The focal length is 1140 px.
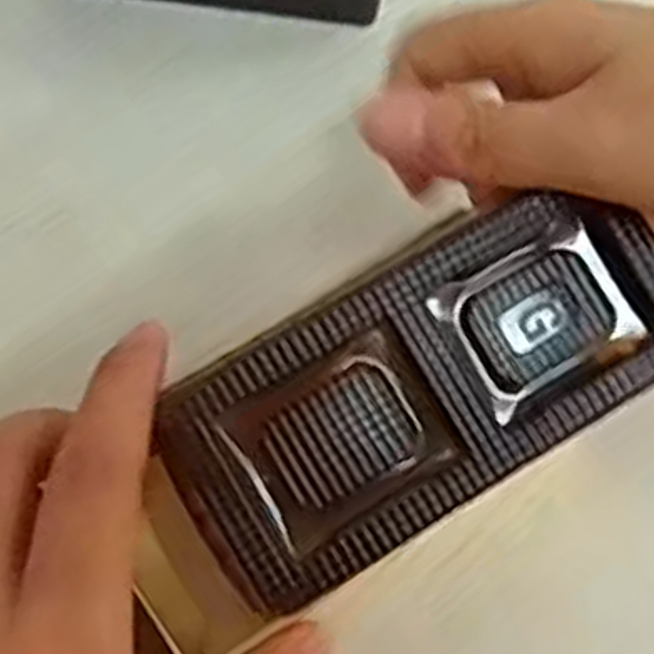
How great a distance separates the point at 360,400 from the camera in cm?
24.1

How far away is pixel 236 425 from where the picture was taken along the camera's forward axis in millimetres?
235

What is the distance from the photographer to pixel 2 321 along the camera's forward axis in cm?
30.3

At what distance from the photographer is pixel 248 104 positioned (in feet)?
1.115

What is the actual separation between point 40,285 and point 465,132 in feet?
0.439

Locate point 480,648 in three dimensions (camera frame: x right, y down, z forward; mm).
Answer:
(35, 74, 265)

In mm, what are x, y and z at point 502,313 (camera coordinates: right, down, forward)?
(38, -3, 244)

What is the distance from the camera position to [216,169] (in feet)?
1.079

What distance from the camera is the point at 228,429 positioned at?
0.769 feet

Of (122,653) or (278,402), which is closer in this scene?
(122,653)

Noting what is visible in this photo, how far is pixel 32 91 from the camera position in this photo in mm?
337

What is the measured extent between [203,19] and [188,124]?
0.126ft

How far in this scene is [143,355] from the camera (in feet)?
0.764

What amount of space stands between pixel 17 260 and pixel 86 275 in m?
0.020

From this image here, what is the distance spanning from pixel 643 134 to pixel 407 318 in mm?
63

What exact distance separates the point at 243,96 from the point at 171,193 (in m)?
0.040

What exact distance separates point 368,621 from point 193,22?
0.624 feet

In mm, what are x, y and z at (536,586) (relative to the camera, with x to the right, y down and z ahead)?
(50, 61, 272)

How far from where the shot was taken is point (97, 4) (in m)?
0.351
